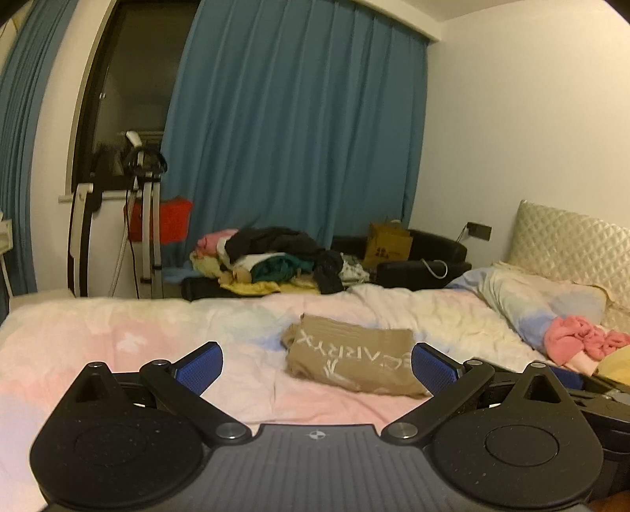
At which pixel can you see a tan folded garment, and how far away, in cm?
[354,360], 52.1 cm

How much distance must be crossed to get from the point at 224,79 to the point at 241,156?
0.52 meters

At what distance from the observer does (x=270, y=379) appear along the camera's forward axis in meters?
0.48

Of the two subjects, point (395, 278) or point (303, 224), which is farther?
point (303, 224)

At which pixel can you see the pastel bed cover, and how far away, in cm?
(118,335), 49.5 cm

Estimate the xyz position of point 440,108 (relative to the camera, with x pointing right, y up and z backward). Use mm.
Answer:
(945, 1280, -1862)

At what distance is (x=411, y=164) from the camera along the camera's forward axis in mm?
2134

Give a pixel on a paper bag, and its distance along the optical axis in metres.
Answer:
[388,244], 1.905 metres

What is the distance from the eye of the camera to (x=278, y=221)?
1.83 meters

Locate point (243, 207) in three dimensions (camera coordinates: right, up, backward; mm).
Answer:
(-446, 407, -1718)

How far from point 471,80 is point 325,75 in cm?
105.4

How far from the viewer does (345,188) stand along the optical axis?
1.97 metres

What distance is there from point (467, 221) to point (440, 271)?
51.5 centimetres

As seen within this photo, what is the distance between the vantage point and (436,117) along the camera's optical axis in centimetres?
191.3

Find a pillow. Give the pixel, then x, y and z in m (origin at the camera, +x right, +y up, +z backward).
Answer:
(540, 303), at (0.853, -0.111, -0.890)

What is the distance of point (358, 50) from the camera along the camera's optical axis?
5.430ft

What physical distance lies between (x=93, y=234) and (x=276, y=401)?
167.9cm

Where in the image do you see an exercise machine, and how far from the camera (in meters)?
(147,226), 1.039 meters

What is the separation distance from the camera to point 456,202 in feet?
6.08

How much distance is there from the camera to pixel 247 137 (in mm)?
1595

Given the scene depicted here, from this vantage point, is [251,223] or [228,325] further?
[251,223]

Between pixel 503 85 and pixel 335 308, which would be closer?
pixel 335 308

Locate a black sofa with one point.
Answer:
(425, 256)
